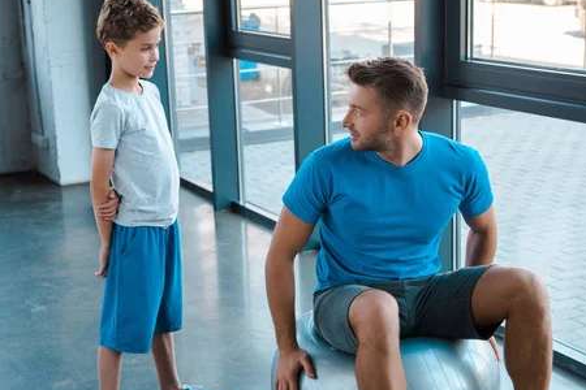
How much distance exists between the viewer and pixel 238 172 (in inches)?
210

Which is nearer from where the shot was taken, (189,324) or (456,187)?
(456,187)

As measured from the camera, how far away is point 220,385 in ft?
9.98

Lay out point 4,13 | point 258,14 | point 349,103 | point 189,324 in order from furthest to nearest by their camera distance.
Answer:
point 4,13, point 258,14, point 189,324, point 349,103

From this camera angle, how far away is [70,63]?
19.8 feet

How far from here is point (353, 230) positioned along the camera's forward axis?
2.38 meters

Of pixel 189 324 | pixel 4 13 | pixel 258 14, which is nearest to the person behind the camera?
pixel 189 324

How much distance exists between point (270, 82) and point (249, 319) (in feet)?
5.62

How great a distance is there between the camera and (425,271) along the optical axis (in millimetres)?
2447

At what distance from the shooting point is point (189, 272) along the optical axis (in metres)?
4.24

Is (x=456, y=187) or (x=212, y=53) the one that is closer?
(x=456, y=187)

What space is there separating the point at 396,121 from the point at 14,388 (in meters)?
1.61

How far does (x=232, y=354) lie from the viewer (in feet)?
10.8

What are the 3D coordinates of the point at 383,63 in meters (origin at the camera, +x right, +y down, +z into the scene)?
(0.22, -0.33, 2.32)

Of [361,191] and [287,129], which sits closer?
[361,191]

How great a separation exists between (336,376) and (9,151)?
15.6 ft

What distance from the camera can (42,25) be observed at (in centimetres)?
599

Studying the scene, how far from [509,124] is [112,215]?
1.47 metres

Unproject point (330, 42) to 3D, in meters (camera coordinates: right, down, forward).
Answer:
(0.17, -0.71, 4.34)

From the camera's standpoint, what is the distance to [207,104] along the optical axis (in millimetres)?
5437

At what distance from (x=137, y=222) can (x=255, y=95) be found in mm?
2631

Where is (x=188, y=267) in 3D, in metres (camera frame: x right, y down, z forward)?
(-0.48, 0.33, 4.32)

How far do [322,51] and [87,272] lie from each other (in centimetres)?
147
